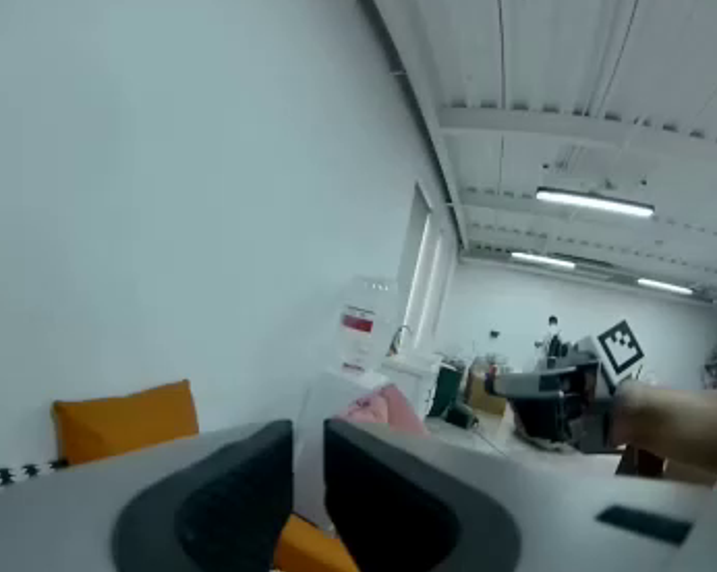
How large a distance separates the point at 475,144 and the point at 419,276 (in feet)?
5.817

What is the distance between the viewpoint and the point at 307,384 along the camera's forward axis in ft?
5.235

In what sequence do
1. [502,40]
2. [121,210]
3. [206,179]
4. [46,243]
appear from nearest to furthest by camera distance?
1. [46,243]
2. [121,210]
3. [206,179]
4. [502,40]

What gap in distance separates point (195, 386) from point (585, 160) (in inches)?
140.08

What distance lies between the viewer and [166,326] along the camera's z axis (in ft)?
2.456

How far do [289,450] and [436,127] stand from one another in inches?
110.56

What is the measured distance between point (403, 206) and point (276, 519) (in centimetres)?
259.0

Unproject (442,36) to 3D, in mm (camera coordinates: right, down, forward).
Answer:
(579, -1550, 1643)

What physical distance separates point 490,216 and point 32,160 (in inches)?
225.99

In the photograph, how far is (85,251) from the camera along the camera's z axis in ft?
1.682

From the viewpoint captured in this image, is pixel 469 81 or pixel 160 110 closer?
pixel 160 110

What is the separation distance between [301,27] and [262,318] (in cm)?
116.2

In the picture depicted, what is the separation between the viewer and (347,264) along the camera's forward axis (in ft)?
5.742

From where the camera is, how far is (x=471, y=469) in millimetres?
79

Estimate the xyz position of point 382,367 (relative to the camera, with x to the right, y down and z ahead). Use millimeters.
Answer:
(195, 646, 2454)

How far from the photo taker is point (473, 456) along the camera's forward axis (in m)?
0.085

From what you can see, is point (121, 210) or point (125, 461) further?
point (121, 210)

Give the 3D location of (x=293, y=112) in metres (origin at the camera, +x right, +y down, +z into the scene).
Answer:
(-0.232, -0.658, 1.067)

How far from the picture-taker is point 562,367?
374 mm

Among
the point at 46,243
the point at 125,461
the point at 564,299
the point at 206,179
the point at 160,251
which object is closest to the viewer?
the point at 125,461

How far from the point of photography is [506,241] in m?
5.948

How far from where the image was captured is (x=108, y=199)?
539 mm

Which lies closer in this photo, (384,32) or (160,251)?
(160,251)
